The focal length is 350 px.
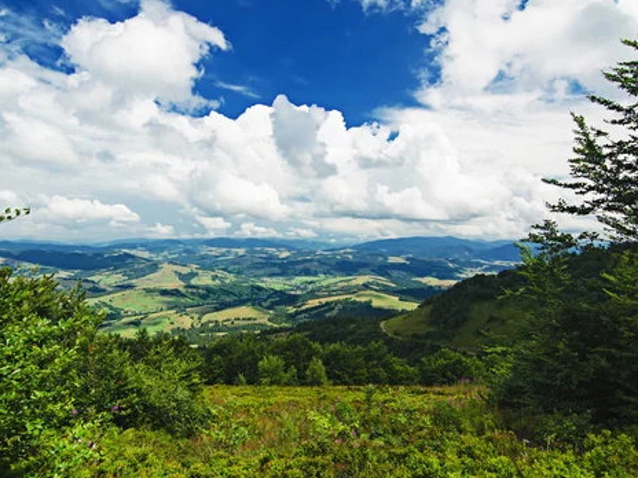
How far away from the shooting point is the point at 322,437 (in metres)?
11.9

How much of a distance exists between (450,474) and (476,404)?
931 centimetres

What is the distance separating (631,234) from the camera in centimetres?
1430

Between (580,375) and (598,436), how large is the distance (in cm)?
283

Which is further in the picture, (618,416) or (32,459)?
(618,416)

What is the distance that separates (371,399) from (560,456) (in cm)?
1330

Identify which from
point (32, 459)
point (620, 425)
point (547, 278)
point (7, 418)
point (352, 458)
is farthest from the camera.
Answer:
point (547, 278)

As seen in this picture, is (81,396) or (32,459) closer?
(32,459)

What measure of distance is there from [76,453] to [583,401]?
51.8 feet

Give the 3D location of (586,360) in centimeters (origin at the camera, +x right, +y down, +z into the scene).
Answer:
(1021, 470, 1410)

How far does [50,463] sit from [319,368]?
2661 inches

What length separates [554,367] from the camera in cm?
1375

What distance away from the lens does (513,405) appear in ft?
52.2

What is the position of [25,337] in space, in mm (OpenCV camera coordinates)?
(-5086, 1698, 5666)

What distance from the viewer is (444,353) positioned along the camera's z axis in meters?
81.2

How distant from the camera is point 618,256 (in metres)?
16.6

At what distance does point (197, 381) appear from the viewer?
88.8 feet

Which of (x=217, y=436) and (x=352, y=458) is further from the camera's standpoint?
(x=217, y=436)

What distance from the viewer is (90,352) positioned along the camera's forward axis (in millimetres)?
15204

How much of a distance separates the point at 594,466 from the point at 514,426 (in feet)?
14.4

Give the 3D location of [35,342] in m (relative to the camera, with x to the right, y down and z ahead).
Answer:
(-6.16, 2.25, 7.11)

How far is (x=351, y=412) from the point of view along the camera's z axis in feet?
54.0

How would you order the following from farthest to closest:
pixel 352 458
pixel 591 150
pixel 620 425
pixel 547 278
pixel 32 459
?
pixel 547 278
pixel 591 150
pixel 620 425
pixel 352 458
pixel 32 459
